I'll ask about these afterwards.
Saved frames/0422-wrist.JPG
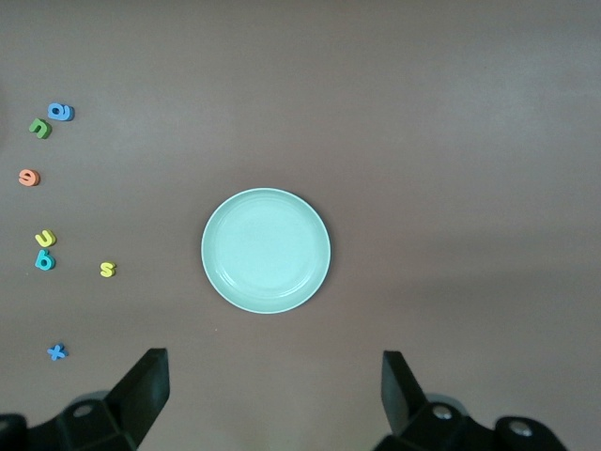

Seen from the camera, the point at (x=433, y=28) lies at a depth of 522 mm.
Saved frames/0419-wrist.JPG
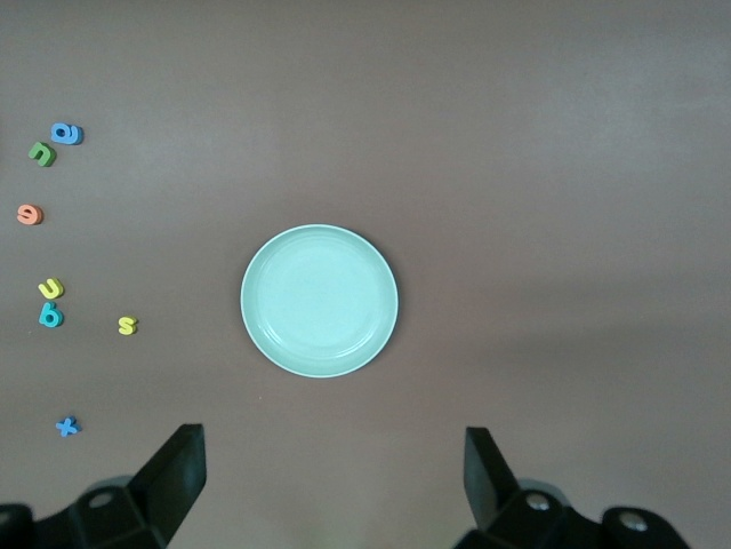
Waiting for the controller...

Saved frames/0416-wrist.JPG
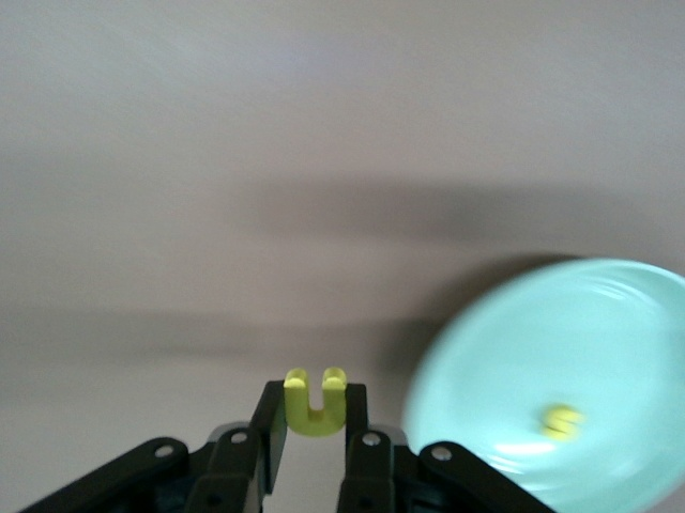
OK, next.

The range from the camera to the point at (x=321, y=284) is 235 mm.
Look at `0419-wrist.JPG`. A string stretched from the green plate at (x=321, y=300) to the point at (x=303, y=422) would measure 179 mm.
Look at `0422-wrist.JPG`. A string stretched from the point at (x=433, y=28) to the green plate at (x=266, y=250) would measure 412 mm.
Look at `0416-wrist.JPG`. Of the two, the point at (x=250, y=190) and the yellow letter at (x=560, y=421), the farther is the yellow letter at (x=560, y=421).
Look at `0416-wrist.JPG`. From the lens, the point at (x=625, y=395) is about 269 mm away.
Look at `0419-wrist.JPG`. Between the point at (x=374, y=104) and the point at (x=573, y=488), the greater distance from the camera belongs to the point at (x=573, y=488).
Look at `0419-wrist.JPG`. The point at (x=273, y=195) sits 560 mm from the camera.
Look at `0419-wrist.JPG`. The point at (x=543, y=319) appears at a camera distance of 579 mm.
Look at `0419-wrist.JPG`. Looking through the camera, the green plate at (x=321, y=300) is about 577 mm away.
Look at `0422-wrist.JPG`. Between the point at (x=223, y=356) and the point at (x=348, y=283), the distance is 247 mm.
